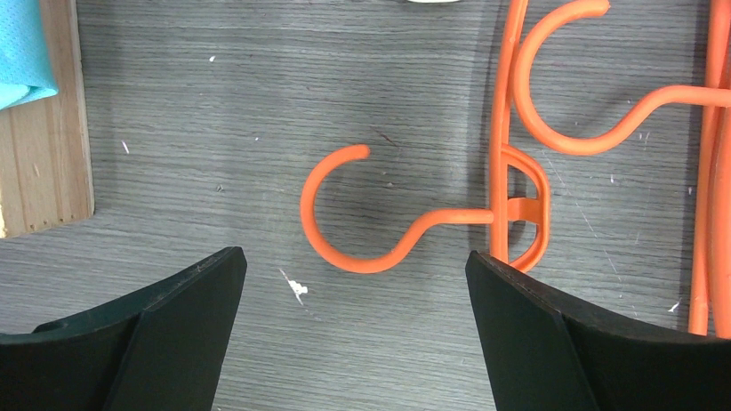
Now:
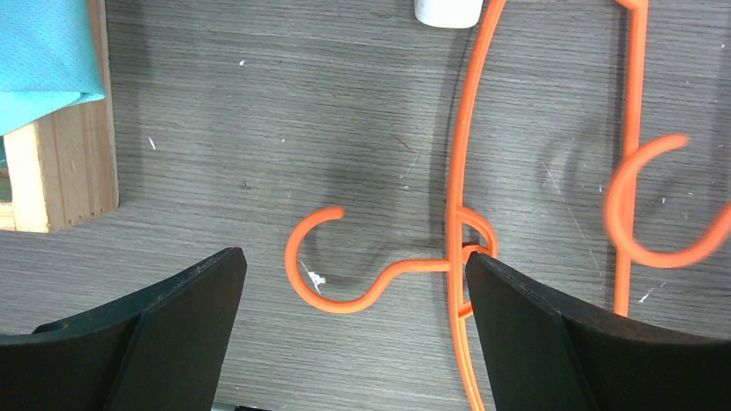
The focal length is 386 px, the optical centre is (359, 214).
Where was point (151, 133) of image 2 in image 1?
[124, 137]
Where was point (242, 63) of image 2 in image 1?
[212, 59]
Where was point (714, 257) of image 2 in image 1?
out of view
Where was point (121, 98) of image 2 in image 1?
[94, 101]
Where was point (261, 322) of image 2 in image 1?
[242, 336]
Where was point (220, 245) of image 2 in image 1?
[196, 252]
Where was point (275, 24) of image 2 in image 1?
[244, 16]
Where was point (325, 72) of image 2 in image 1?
[298, 63]
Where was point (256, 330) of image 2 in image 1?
[237, 345]
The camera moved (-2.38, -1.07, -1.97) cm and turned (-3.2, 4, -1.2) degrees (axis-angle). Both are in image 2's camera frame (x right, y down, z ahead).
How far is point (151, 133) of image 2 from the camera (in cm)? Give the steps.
Match in image 1: (124, 137)
Lens distortion: small
With the camera's turn undone = (124, 137) rotated by (3.2, -4, 1.2) degrees = (84, 105)
Shift in x = 84 − 151 = -67 px
Pixels from centre = 84 − 359 = -275 px
Depth = (focal length × move right − pixels from centre × move ahead) ÷ shift = (386 × (-2.38) − (-275) × (-1.97)) ÷ (-67) = (-918.68 − 541.75) ÷ (-67) = -1460.43 ÷ (-67) = 21.8 cm
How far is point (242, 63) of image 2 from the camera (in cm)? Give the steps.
Match in image 1: (212, 59)
Lens distortion: small
With the camera's turn undone = (212, 59) rotated by (3.2, -4, 1.2) degrees = (180, 25)
Shift in x = 180 − 242 = -62 px
Pixels from centre = 180 − 359 = -179 px
Depth = (focal length × move right − pixels from centre × move ahead) ÷ shift = (386 × (-2.38) − (-179) × (-1.97)) ÷ (-62) = (-918.68 − 352.63) ÷ (-62) = -1271.31 ÷ (-62) = 20.5 cm
